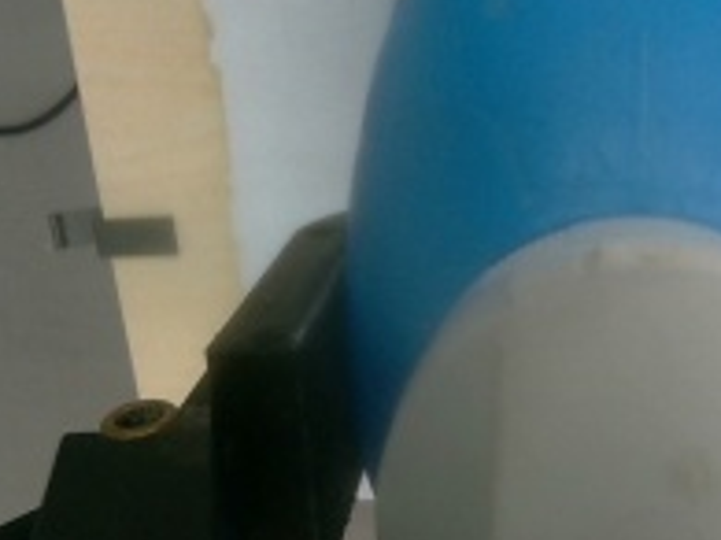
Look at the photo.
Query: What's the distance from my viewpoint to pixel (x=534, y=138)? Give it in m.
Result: 0.071 m
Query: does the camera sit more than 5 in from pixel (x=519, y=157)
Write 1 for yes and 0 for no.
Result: 0
